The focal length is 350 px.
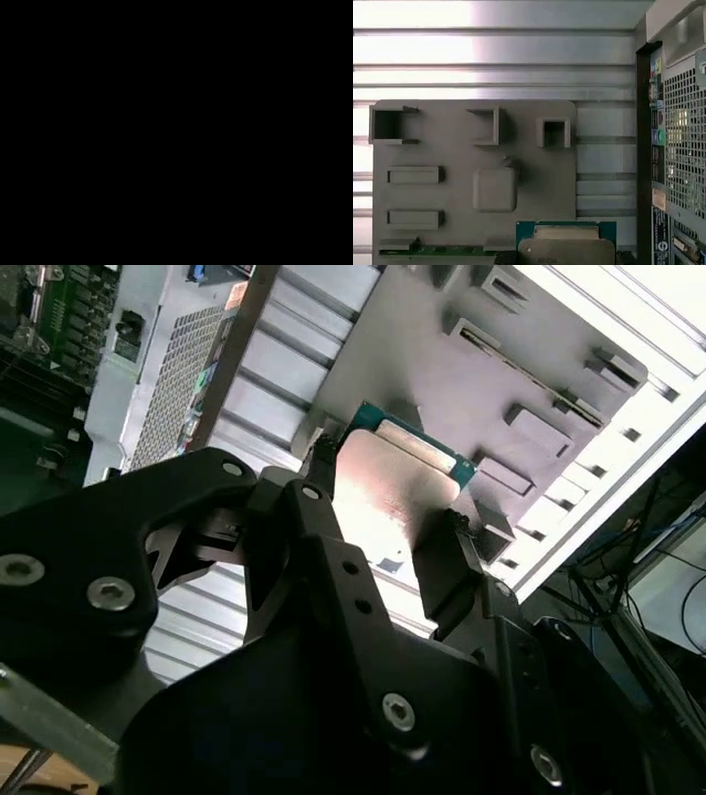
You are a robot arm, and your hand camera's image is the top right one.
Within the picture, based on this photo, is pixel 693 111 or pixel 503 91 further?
pixel 503 91

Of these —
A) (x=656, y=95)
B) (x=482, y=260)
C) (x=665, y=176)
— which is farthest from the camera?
(x=482, y=260)

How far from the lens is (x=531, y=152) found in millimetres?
380

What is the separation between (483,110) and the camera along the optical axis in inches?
13.63

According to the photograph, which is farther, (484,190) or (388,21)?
(388,21)

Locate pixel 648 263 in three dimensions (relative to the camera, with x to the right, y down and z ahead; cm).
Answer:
(12.4, 13.8, 36.5)

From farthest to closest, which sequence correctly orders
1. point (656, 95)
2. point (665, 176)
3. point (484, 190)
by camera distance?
point (656, 95) > point (665, 176) > point (484, 190)

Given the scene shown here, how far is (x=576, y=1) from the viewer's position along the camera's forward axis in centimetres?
38.5

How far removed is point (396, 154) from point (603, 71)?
0.242 meters

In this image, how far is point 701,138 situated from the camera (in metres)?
0.244

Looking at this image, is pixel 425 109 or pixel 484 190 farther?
pixel 425 109

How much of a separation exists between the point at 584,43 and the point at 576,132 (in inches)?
3.87

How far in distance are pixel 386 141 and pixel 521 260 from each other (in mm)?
241

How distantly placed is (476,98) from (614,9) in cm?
18.1

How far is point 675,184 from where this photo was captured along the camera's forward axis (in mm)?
296

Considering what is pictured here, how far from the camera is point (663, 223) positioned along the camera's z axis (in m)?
0.342

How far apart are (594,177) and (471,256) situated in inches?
6.01

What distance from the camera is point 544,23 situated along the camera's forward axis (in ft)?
1.268

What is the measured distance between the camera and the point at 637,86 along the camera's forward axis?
363 mm

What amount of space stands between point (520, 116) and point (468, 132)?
0.058 m

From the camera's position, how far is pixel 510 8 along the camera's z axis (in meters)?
0.388

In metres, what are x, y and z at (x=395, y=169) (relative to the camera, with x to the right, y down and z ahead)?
(-0.139, 0.039, 0.372)

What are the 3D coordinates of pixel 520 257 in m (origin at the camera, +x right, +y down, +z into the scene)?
(-0.004, 0.054, 0.153)
